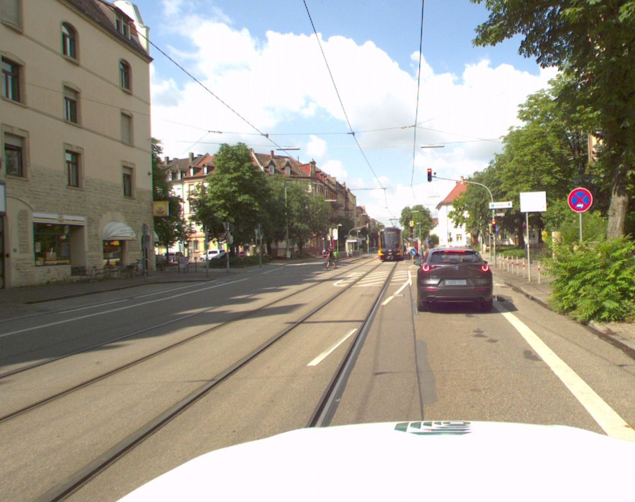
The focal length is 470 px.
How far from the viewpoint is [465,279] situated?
10.1 metres

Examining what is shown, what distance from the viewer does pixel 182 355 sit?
7.63 m

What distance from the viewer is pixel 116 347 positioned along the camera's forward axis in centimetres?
874

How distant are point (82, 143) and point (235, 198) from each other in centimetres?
2301

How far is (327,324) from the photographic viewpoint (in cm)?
948

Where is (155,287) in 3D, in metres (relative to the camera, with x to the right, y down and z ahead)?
(-7.80, 1.81, 26.57)

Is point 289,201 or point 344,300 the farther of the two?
point 289,201

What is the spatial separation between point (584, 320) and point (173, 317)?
946cm

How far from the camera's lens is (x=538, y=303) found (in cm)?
1184

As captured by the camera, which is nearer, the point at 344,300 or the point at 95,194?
the point at 344,300

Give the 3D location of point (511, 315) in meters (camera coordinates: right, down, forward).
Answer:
(4.25, 1.41, 9.52)

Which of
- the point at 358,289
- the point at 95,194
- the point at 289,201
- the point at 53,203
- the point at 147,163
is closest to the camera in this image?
the point at 358,289

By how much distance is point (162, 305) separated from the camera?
1631 centimetres

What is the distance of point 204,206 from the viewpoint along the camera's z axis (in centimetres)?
5744

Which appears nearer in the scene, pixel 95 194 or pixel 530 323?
pixel 530 323

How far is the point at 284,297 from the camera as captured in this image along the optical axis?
1588cm

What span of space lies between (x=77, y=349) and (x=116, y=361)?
1698 millimetres

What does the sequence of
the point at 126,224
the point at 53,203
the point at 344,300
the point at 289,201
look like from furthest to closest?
the point at 289,201
the point at 126,224
the point at 53,203
the point at 344,300

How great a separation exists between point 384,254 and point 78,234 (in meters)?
26.0

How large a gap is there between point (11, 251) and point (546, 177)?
3176 centimetres

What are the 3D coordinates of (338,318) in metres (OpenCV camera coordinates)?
(0.55, 1.43, 10.15)

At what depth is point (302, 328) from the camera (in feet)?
30.4

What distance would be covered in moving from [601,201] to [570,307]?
19.3 ft
